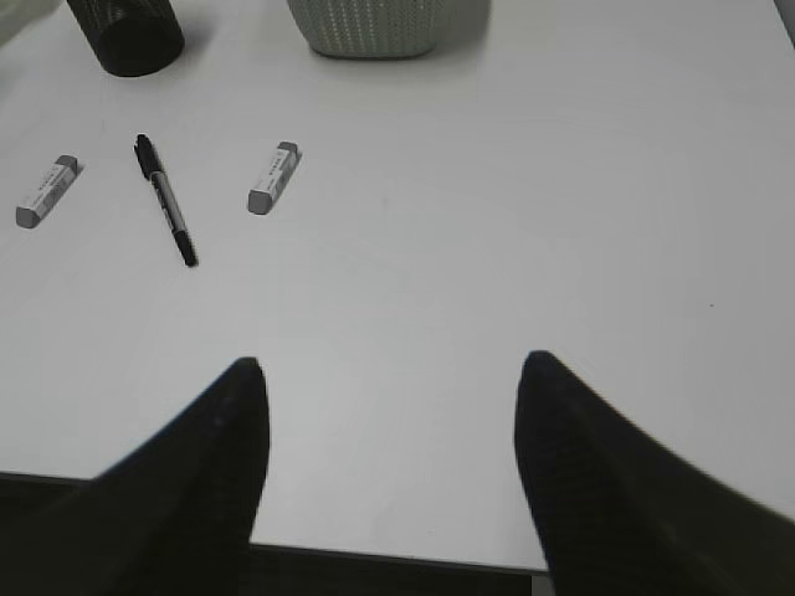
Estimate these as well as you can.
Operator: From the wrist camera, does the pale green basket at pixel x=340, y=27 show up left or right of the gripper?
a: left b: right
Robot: a
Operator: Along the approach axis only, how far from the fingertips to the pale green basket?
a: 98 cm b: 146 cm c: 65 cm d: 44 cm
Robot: d
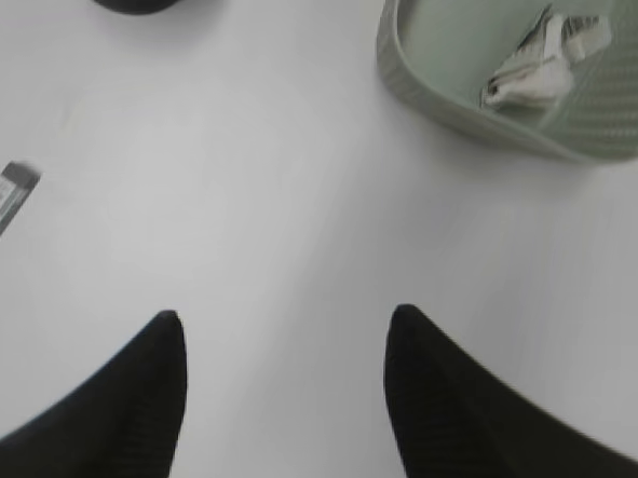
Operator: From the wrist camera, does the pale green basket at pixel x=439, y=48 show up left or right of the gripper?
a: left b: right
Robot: b
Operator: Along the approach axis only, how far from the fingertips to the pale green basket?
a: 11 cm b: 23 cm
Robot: b
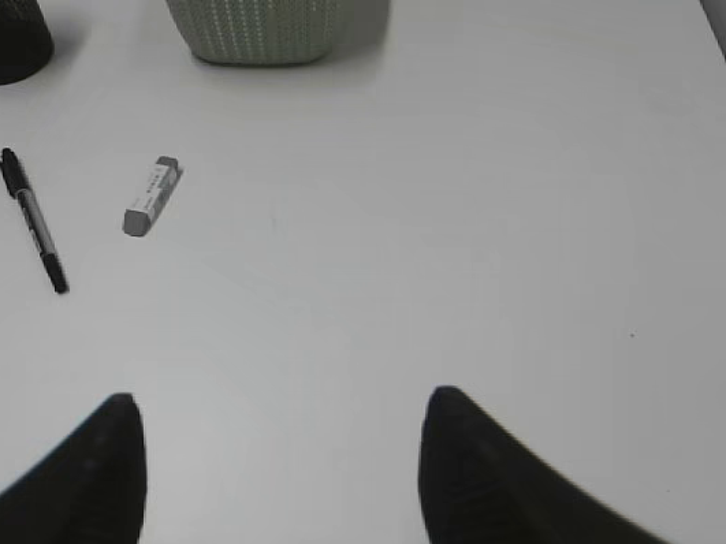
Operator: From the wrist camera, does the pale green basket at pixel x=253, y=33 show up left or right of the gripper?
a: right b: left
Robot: b
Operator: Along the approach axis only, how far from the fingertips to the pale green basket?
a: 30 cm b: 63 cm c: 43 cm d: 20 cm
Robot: c
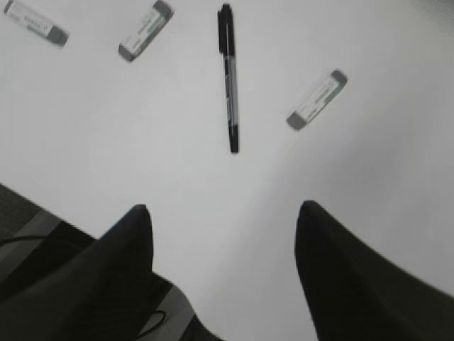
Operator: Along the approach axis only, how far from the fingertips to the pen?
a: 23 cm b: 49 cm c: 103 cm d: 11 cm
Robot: a
